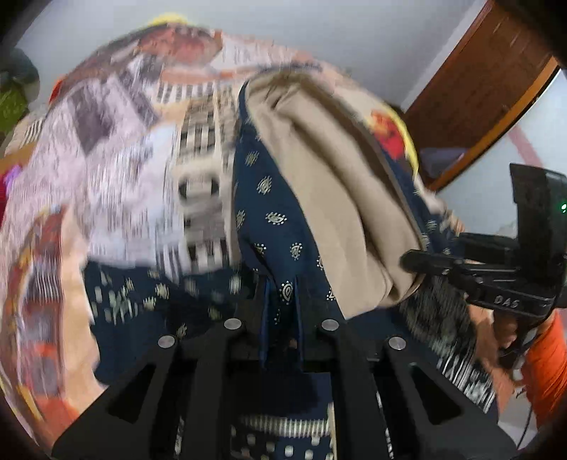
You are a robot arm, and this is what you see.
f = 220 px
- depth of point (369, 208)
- Approximately 16 cm.
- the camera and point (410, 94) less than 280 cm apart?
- Yes.
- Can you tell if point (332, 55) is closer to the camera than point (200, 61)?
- No.
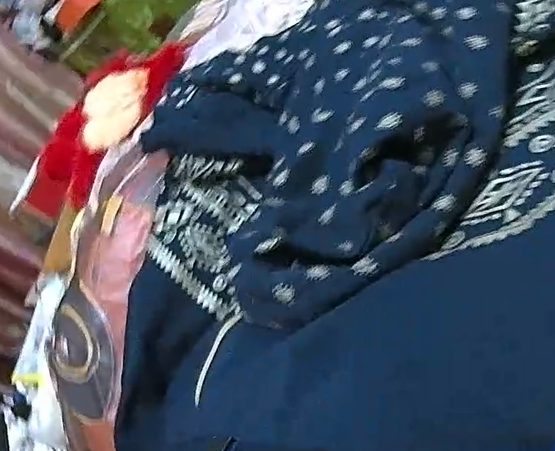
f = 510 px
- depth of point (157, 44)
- Approximately 160 cm.
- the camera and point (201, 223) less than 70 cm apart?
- Yes.
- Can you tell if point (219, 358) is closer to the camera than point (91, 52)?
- Yes.
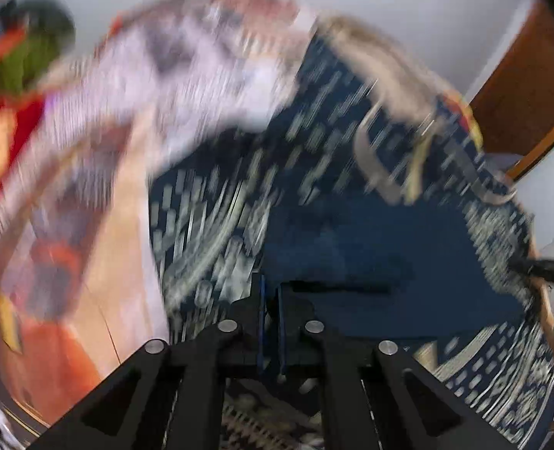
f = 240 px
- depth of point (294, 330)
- Approximately 8 cm.
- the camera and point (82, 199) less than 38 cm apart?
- Yes.
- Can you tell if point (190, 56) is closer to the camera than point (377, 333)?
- No.
